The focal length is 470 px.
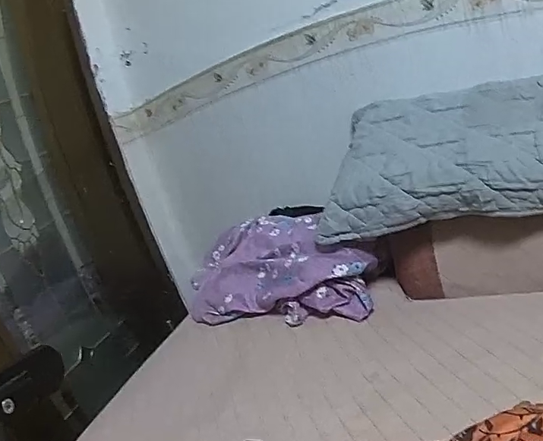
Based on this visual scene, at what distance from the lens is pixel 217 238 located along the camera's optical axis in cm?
149.4

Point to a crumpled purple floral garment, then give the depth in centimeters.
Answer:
(282,269), 91.3 centimeters

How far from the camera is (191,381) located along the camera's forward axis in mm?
835

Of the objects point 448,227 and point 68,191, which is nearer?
point 448,227

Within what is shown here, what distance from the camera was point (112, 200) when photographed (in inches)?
55.26

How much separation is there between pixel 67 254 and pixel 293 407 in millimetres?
880

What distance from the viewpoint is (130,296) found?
1.399m

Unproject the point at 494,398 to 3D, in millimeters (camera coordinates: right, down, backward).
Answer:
(275, 220, -507)

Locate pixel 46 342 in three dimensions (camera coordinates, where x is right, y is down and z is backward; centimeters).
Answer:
(-62.2, 28.2, -113.1)

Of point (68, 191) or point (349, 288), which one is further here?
point (68, 191)

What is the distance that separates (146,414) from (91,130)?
2.993 feet

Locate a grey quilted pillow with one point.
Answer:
(502, 159)

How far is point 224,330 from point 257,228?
1.004 feet

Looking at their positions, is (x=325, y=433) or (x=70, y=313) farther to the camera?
(x=70, y=313)

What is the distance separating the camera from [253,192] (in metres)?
1.362

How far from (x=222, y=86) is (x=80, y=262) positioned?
2.036 ft

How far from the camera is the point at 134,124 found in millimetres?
1476

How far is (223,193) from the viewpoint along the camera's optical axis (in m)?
1.416

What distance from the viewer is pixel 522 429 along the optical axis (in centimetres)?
38.5
